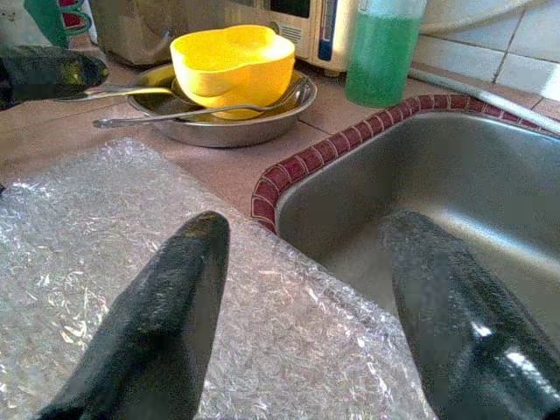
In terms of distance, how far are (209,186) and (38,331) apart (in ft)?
0.42

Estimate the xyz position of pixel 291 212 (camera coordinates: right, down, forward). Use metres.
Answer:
(0.009, 0.006, 0.269)

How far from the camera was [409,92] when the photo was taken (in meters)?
0.40

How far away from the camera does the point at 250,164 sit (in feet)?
0.86

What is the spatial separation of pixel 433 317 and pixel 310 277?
8.7 cm

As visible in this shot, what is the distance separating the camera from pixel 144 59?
0.41 m

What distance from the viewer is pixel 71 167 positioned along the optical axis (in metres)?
0.22

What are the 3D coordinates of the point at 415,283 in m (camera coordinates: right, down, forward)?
(0.030, 0.017, 0.078)

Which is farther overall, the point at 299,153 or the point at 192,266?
the point at 299,153

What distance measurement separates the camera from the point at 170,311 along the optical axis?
6.1 centimetres

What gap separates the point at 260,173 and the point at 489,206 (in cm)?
30.1

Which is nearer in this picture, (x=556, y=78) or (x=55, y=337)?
(x=55, y=337)

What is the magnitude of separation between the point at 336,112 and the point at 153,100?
17.1 cm

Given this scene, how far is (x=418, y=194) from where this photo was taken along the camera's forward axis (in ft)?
1.42

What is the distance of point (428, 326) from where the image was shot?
0.07 metres

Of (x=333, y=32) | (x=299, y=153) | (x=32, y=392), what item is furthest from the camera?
(x=333, y=32)

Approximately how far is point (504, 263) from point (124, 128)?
0.42m

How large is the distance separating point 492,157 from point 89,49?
521 mm

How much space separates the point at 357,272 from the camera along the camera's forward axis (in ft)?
1.23

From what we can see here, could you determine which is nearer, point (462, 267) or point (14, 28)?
point (462, 267)

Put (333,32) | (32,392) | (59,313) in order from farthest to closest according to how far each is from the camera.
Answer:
(333,32) > (59,313) > (32,392)

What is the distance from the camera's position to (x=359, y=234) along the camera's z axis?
392mm

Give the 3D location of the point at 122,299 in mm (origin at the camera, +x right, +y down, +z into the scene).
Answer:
(-29, 18, 65)
